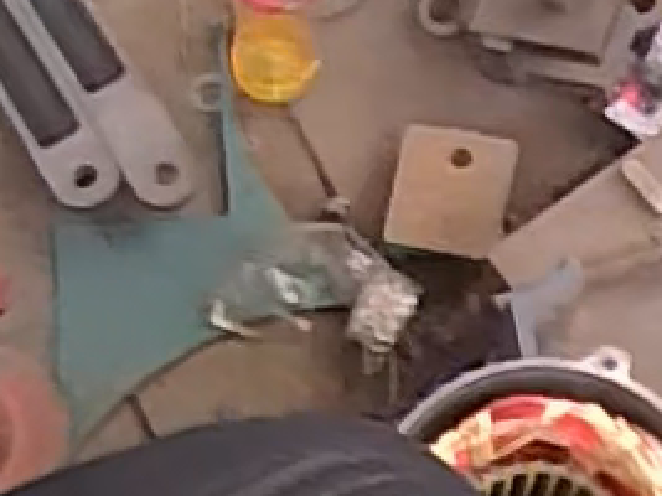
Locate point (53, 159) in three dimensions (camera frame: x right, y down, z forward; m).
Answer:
(-0.175, -0.056, 0.942)

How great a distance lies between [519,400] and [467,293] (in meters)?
0.257

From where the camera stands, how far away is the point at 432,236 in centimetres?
92.2

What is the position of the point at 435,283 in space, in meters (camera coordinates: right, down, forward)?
(0.065, 0.022, 0.929)

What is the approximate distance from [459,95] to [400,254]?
4.67 inches

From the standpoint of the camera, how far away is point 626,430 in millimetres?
670

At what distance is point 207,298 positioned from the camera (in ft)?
3.036

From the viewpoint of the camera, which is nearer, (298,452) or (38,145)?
(298,452)

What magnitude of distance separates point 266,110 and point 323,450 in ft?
1.571

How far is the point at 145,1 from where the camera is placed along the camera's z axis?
1040 millimetres

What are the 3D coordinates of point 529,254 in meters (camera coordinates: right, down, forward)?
(0.114, 0.004, 0.848)

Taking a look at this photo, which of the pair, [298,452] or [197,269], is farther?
[197,269]

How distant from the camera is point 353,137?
96.1 centimetres

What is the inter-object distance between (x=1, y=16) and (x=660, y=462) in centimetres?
52.6

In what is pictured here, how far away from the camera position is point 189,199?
3.104ft

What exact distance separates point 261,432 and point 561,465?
203mm

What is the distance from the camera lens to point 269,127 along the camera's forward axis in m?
0.974

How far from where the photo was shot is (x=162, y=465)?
0.539 meters

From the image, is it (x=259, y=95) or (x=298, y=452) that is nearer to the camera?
(x=298, y=452)

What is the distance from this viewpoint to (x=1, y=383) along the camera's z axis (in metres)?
0.924

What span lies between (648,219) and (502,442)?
0.217 m
